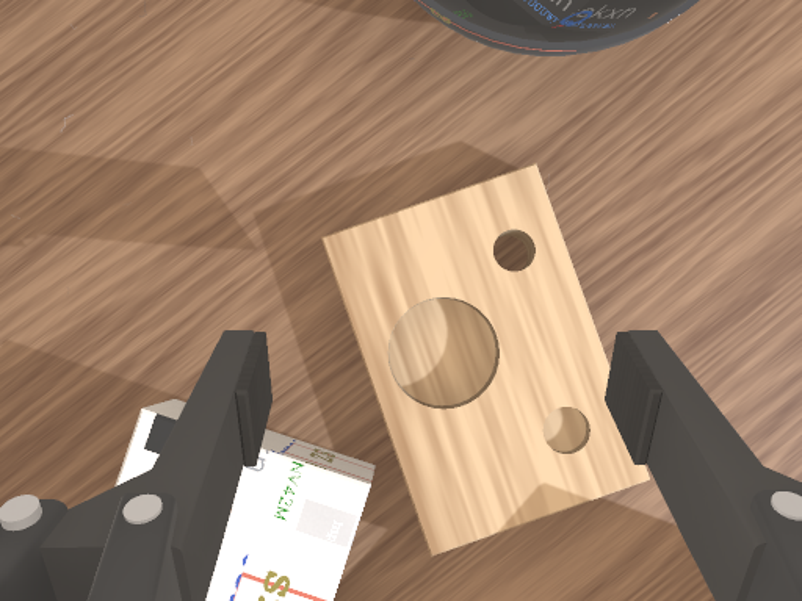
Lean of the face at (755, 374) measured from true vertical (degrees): 90
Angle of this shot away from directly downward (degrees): 3
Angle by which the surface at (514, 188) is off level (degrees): 0
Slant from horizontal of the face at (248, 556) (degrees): 0
